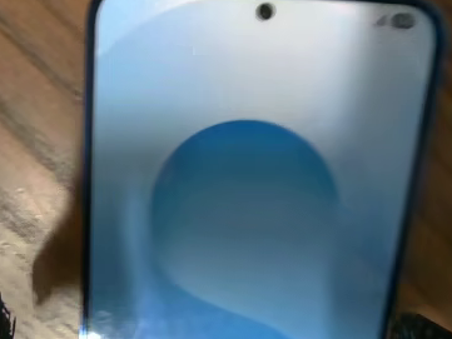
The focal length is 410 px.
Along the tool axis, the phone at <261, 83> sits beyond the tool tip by 2.3 centimeters.
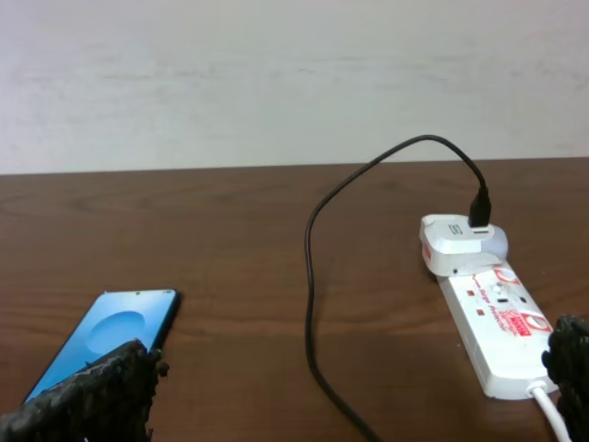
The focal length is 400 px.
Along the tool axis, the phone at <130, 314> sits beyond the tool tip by 19.0 centimeters.
